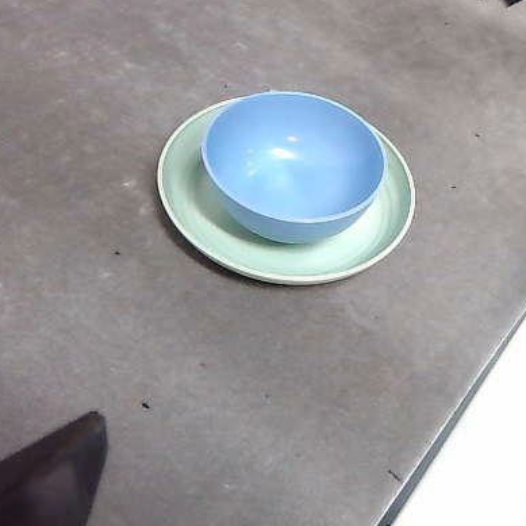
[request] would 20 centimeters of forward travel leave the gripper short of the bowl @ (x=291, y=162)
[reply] yep
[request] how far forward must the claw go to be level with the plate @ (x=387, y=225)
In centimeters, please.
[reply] The plate @ (x=387, y=225): 37.4 centimeters.
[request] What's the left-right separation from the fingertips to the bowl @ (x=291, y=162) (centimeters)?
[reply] 3.8 centimeters left or so.
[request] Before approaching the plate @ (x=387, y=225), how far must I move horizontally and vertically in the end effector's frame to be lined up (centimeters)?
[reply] Move the gripper 4.0 centimeters right and 6.3 centimeters down.
